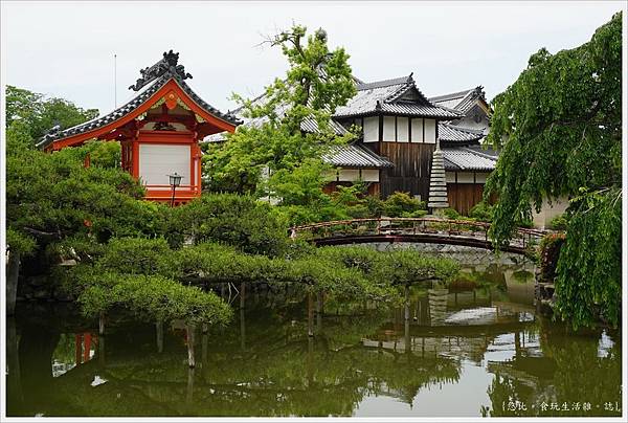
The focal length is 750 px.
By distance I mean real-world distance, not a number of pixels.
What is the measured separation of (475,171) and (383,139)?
4.34 m

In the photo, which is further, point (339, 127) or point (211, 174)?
point (339, 127)

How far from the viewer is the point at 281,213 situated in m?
20.0

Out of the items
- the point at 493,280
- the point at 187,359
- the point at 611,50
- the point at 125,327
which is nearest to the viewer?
the point at 611,50

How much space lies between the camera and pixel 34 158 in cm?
1273

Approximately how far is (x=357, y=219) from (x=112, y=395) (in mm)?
12788

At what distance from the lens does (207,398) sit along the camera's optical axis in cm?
954

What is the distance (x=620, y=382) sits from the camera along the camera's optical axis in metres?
10.2

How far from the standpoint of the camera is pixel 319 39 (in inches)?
943

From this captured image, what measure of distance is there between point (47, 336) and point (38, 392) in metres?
3.41

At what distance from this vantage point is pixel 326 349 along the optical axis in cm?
1251

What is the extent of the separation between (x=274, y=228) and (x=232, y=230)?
79cm

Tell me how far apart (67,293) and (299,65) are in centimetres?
1181

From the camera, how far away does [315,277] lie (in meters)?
12.1

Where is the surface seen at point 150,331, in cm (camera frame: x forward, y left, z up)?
(1334, 291, -213)

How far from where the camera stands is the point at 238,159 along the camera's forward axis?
2244 centimetres

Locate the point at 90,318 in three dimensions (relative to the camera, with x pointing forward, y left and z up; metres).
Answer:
(14.25, 4.24, -2.04)

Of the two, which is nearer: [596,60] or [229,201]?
[596,60]

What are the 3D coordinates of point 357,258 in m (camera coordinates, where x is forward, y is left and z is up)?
(13.91, -0.81, -0.86)

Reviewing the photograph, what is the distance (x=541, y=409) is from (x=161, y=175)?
413 inches

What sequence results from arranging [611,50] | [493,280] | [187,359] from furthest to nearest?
1. [493,280]
2. [187,359]
3. [611,50]

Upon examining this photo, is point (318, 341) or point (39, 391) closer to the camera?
point (39, 391)

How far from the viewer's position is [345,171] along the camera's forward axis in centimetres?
2897
